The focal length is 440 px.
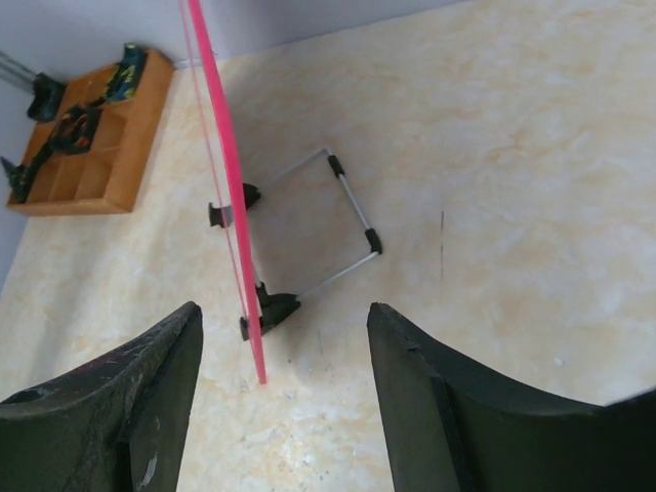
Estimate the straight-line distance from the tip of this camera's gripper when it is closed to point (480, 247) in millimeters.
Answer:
276

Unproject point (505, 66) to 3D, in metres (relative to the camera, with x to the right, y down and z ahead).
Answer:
(0.165, -0.168, 0.423)

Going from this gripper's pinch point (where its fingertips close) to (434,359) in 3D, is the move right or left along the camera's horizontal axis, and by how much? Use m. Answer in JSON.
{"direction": "right", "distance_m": 0.035}

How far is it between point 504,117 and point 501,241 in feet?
0.386

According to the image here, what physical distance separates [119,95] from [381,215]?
502mm

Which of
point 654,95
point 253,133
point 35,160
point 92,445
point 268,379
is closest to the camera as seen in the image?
point 92,445

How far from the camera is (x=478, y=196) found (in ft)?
1.307

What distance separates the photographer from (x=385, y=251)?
427 millimetres

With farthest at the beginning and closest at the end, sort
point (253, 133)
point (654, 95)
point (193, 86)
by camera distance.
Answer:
1. point (193, 86)
2. point (253, 133)
3. point (654, 95)

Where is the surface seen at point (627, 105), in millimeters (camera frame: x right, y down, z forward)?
(235, -111, 360)

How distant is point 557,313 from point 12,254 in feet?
3.120

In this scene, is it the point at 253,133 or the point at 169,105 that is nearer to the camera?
the point at 253,133

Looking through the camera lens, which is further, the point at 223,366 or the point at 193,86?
the point at 193,86

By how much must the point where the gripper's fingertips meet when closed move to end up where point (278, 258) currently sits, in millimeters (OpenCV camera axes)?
(-43, -7, 342)

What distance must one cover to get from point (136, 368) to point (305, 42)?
56.9cm

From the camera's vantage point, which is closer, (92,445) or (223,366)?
(92,445)

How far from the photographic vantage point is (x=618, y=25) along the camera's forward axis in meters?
0.382

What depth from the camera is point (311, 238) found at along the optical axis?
1.561 feet

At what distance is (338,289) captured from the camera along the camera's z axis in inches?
17.32

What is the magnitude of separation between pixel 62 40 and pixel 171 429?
83.7cm

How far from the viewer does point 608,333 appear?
1.052 feet

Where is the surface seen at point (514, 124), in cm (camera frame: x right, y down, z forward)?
(16.4, -10.8, 40.2)

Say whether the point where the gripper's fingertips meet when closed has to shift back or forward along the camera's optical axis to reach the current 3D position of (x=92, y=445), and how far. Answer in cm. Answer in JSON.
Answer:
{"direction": "back", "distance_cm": 8.6}

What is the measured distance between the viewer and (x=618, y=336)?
318 mm

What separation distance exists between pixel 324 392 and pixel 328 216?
17.8 centimetres

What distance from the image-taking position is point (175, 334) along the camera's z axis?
108 millimetres

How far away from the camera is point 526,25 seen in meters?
0.425
